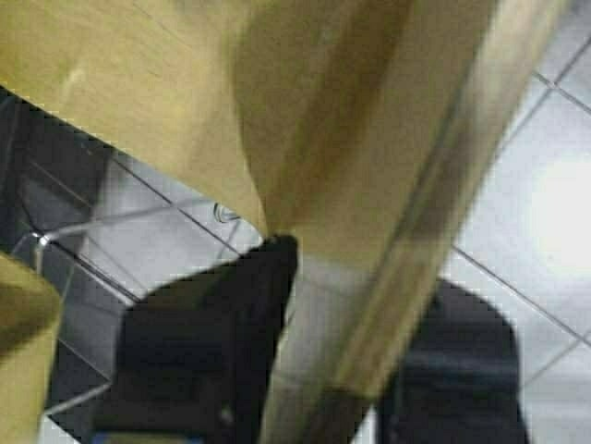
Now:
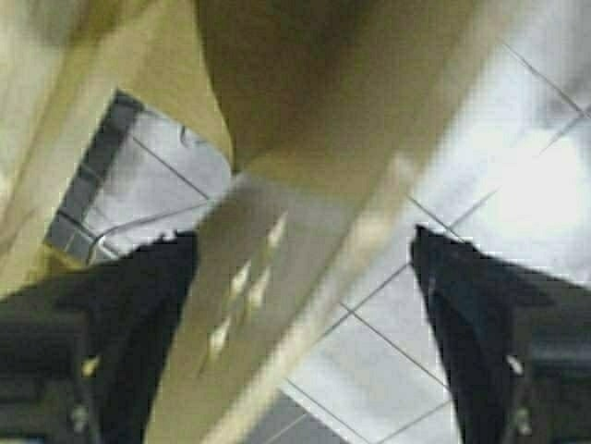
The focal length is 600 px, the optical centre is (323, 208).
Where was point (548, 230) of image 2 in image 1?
[558, 241]
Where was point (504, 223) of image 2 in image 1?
[509, 235]
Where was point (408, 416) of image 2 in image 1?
out of view
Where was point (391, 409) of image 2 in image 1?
out of view
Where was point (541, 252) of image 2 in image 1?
[553, 267]
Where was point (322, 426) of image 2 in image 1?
out of view
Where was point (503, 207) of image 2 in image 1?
[506, 217]
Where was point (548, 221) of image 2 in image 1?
[557, 230]
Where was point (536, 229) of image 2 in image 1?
[544, 240]
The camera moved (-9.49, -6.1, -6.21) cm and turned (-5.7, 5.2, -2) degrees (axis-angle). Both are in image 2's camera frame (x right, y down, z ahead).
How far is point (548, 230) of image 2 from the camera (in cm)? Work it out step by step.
Match in image 1: (558, 241)
Lens distortion: small
Without the rotation = (558, 241) rotated by (5.7, -5.2, 2) degrees = (497, 188)
Disparity in x = 497 - 548 = -51 px
Pixels from centre = 497 - 323 = 174 px
Depth = (focal length * move right - pixels from centre * move ahead) / disparity = (600 * (-9.49) - 174 * (-6.21)) / (-51) = (-5694 - (-1080.54)) / (-51) = -4613.46 / (-51) = 90.5 cm
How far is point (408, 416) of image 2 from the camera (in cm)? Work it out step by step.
Match in image 1: out of view, so can't triangulate
Estimated depth ≈ 117.8 cm
